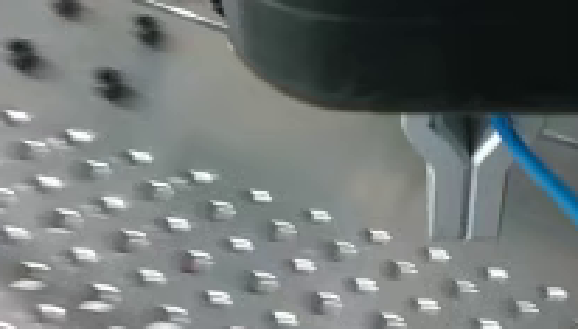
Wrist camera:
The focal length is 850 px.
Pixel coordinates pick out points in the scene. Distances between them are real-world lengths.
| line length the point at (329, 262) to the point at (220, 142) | 58 mm |
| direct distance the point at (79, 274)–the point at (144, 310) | 22 mm |
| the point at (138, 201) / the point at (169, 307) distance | 39 mm |
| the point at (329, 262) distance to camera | 270 mm |
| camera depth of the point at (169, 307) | 252 mm |
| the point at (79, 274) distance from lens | 256 mm |
